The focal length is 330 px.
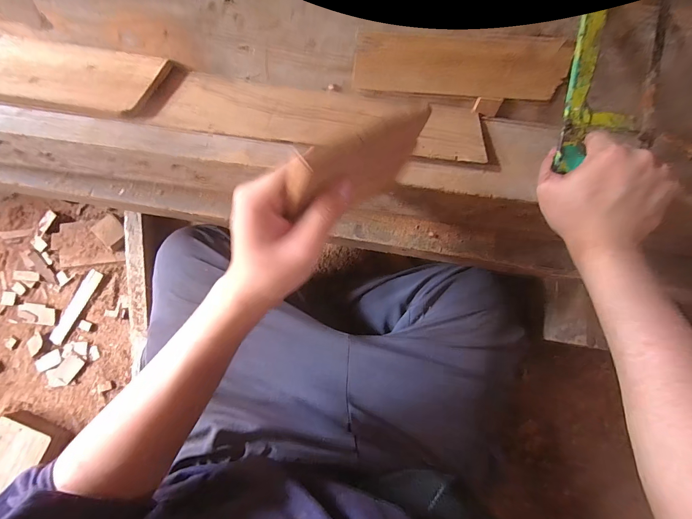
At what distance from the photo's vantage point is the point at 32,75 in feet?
1.256

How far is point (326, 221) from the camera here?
0.253 m

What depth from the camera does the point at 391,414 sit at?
428 mm

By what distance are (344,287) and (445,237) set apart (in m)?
0.319

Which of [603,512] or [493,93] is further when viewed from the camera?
[603,512]

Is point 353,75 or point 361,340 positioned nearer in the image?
point 353,75

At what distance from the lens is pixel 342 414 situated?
1.348 feet

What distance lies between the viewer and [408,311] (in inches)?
20.75

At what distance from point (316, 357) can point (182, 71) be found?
402 mm

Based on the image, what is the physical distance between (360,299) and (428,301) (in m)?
0.115

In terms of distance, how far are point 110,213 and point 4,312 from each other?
0.300m

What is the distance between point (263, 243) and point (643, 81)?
0.448 m

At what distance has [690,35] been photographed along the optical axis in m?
0.380

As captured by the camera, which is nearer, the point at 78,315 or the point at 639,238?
the point at 639,238

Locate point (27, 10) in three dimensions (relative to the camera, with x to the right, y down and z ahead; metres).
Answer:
(-0.379, -0.296, 0.396)

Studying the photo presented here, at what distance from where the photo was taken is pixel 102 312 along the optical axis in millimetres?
676

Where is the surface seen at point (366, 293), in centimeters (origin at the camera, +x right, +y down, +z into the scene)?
(3.5, 5.9, 57.4)

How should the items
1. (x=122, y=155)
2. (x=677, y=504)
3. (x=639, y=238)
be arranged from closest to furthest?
(x=677, y=504)
(x=639, y=238)
(x=122, y=155)

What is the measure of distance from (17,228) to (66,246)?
115 millimetres

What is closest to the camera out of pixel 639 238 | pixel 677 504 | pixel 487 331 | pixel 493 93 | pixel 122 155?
pixel 677 504

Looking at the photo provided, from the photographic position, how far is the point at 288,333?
17.24 inches

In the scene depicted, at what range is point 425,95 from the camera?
0.430 meters

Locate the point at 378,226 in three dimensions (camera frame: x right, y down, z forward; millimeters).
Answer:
(40, -40, 411)
